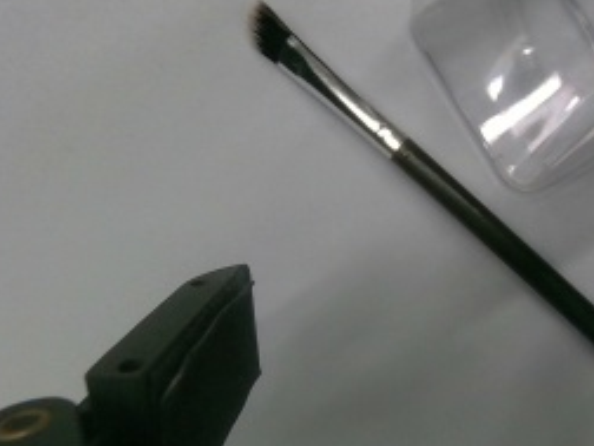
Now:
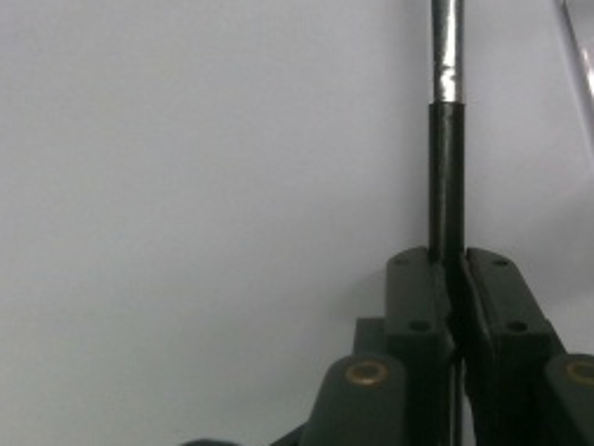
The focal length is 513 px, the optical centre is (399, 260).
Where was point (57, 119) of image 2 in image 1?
[43, 275]
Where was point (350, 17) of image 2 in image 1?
[248, 123]
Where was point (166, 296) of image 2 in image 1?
hidden
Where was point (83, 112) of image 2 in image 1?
[61, 263]
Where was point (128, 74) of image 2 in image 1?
[87, 223]
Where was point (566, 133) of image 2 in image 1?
[460, 160]
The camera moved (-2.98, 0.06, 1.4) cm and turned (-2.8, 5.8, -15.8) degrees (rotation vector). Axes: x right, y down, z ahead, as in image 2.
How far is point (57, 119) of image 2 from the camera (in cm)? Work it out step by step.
In image 1: (43, 275)
Lens distortion: small
Without the rotation = (43, 275) rotated by (2.8, -5.8, 15.8) degrees = (-27, 137)
Parallax in x = -27 − 57 = -84 px
Pixels from centre = -27 − 399 = -426 px
Depth = (focal length × move right − pixels from centre × move ahead) ÷ parallax = (513 × (-2.98) − (-426) × 1.4) ÷ (-84) = (-1528.74 − (-596.4)) ÷ (-84) = -932.34 ÷ (-84) = 11.1 cm
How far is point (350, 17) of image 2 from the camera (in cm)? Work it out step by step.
In image 1: (248, 123)
Lens distortion: small
Without the rotation = (248, 123) rotated by (2.8, -5.8, 15.8) degrees = (237, 46)
Parallax in x = 237 − 350 = -113 px
Pixels from centre = 237 − 399 = -162 px
Depth = (focal length × move right − pixels from centre × move ahead) ÷ parallax = (513 × (-2.98) − (-162) × 1.4) ÷ (-113) = (-1528.74 − (-226.8)) ÷ (-113) = -1301.94 ÷ (-113) = 11.5 cm
